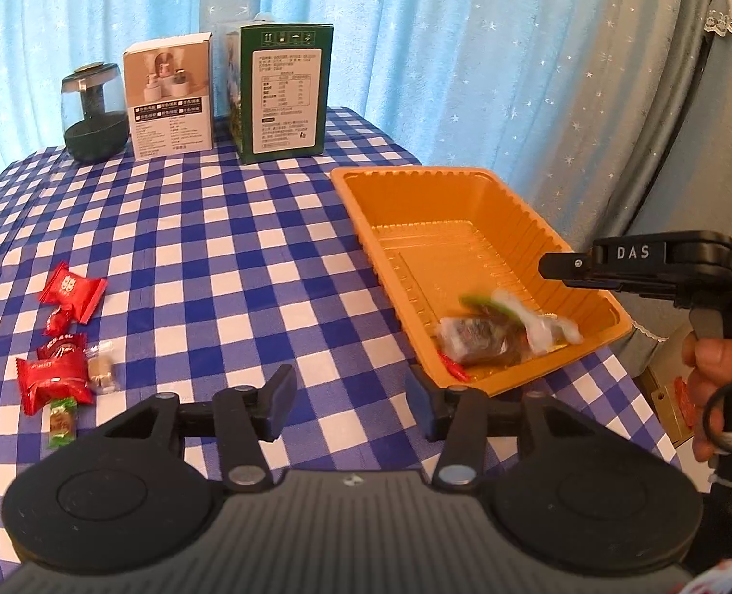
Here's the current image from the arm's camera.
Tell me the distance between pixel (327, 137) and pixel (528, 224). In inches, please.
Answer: 14.7 inches
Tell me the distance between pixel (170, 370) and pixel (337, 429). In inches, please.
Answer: 5.3 inches
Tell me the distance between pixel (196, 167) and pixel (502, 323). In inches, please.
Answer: 17.3 inches
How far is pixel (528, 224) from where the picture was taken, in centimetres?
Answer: 36.4 centimetres
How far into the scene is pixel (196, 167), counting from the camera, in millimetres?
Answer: 445 millimetres
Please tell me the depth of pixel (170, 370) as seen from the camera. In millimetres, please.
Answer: 245 millimetres
